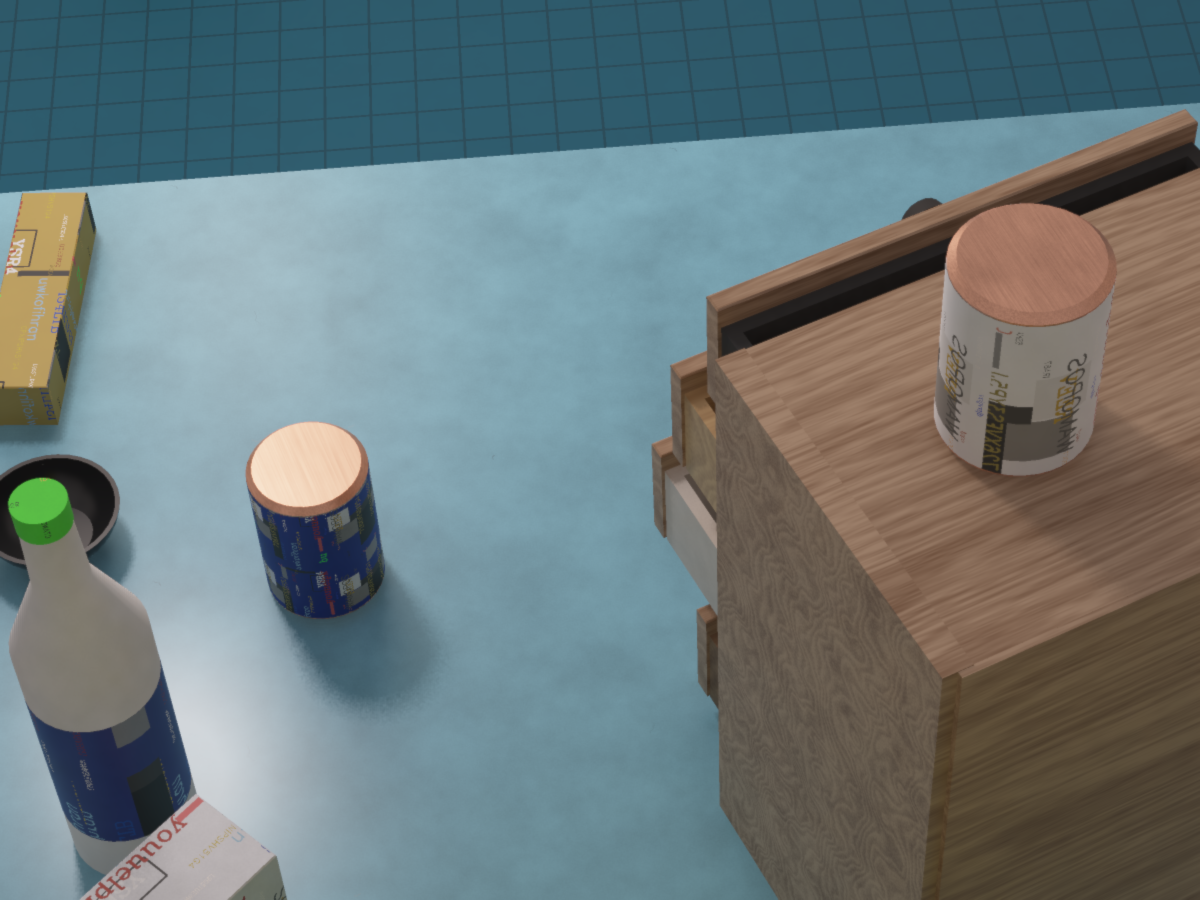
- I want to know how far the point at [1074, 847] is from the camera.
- 1.37 meters.
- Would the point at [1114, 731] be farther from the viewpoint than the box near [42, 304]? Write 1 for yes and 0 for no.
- 0
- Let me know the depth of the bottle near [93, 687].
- Approximately 1.46 meters.
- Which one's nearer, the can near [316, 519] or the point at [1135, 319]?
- Going with the point at [1135, 319].
